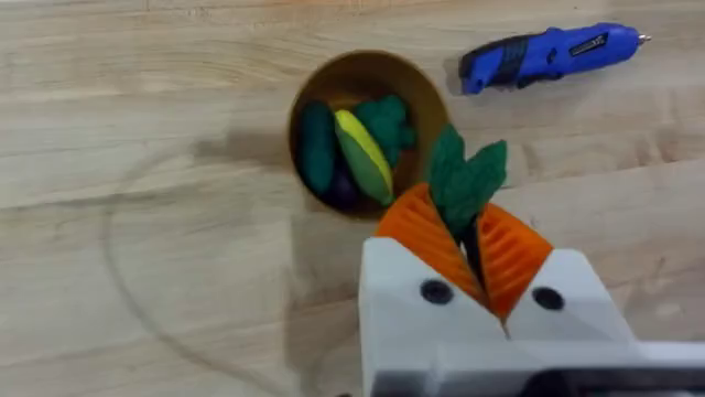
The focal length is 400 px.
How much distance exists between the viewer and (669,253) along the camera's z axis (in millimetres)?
523

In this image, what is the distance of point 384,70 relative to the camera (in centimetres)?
37.9

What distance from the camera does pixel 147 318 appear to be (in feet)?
1.298

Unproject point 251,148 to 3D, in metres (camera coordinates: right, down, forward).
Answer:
(-0.103, -0.057, 0.424)

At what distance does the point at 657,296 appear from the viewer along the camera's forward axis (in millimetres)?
516

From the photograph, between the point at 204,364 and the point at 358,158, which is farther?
the point at 204,364

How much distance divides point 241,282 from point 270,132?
0.526 feet

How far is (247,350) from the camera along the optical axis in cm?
41.3

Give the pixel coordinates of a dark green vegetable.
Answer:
(464,175)

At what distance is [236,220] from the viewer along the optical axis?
0.419m

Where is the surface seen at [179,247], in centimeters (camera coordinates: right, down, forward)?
(-17.2, 4.5, 40.5)

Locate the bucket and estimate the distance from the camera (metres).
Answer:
[368, 126], 0.385 metres

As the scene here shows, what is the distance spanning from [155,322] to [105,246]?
0.089 meters

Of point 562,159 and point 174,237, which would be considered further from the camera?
point 562,159

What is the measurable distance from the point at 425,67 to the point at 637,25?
0.313 m

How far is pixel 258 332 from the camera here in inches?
16.42

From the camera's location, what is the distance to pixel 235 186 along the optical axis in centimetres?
42.0

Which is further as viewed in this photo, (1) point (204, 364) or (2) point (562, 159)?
(2) point (562, 159)

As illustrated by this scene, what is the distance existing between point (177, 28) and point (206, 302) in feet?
0.933
